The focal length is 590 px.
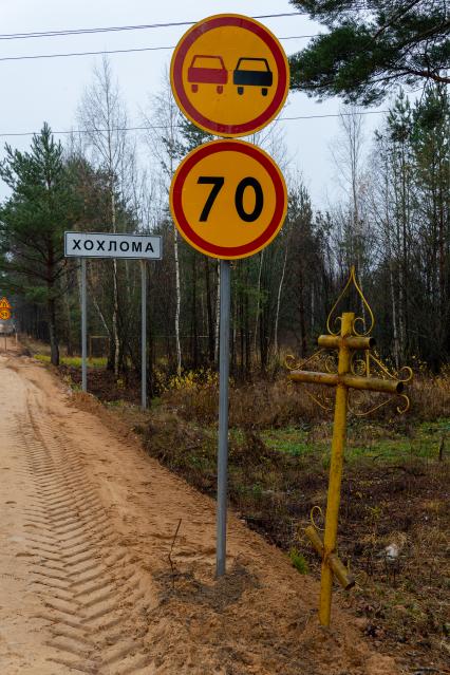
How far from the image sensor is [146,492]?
577cm

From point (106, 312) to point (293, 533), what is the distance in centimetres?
2827

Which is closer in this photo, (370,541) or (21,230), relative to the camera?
(370,541)

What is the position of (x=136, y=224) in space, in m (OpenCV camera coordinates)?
(-4.48, -5.74, 29.94)

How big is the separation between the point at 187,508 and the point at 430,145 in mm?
18379

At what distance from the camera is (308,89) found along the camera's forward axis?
26.4 ft

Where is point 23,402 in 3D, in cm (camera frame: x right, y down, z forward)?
(-404, 132, 1184)

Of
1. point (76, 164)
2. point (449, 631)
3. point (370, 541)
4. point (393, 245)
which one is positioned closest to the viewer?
point (449, 631)

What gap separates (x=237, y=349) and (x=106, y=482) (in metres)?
23.6

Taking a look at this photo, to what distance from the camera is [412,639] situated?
3.17m

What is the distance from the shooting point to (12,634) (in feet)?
9.44

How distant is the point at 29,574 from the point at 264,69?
3.27 metres

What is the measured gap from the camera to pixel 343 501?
6047 millimetres

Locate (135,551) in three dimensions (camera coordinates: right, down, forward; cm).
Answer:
(-61, 146, 402)

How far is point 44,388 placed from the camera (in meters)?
15.0

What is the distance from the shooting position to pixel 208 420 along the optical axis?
39.3 feet

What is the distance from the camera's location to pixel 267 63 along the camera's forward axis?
10.5 ft

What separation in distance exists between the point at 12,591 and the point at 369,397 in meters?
9.38

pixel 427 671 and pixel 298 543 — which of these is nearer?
pixel 427 671

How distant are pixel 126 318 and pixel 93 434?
16.3m

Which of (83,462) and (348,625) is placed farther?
(83,462)

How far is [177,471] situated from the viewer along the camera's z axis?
23.3 feet

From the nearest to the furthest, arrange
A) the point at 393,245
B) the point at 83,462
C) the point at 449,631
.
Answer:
the point at 449,631 → the point at 83,462 → the point at 393,245
